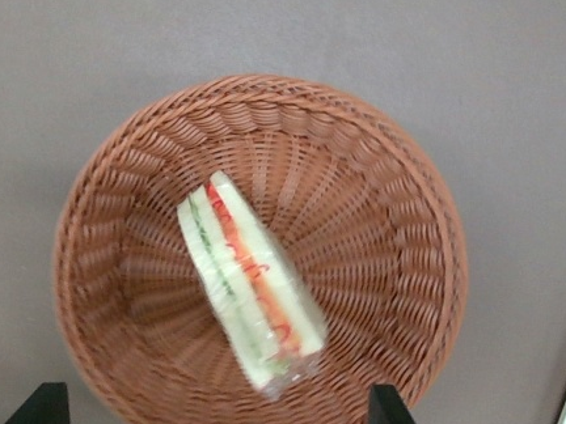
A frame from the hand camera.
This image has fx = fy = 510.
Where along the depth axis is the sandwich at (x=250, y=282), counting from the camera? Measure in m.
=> It's 0.314 meters away.
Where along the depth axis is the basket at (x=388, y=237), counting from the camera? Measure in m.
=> It's 0.393 meters away.
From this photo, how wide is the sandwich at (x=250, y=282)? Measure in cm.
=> Roughly 5.7 centimeters.
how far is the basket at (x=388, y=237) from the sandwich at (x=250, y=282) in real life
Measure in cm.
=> Around 13.4 centimeters.
